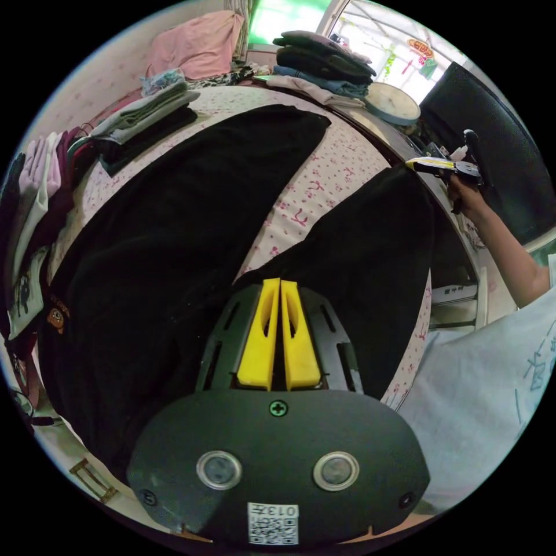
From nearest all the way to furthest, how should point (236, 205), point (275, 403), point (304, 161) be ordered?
point (275, 403)
point (236, 205)
point (304, 161)

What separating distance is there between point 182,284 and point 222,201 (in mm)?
137

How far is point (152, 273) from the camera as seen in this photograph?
16.9 cm

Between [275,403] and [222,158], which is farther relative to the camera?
[222,158]

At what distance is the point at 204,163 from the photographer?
9.12 inches

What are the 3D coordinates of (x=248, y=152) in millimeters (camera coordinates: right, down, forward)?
(-64, -255, 257)

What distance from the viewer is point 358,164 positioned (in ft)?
1.09

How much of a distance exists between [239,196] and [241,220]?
46mm

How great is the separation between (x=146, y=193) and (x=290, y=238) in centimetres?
26.1

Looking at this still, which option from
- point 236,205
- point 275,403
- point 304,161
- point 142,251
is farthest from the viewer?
point 304,161

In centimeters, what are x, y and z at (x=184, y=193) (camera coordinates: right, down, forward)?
(-15.4, -14.1, 21.2)

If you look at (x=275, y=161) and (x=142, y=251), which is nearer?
(x=142, y=251)

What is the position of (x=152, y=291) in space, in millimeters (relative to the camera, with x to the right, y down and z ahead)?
(-159, 12, 165)

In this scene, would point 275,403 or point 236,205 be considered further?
point 236,205

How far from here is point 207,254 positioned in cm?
20.2

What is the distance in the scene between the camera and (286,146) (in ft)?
0.93

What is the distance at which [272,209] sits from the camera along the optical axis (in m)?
0.25

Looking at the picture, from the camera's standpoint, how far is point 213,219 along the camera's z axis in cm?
21.3

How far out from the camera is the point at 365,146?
372mm

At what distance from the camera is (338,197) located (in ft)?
0.94

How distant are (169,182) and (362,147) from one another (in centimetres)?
53.3

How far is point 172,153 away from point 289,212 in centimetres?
25.6

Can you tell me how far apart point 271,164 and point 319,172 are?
10.5 cm
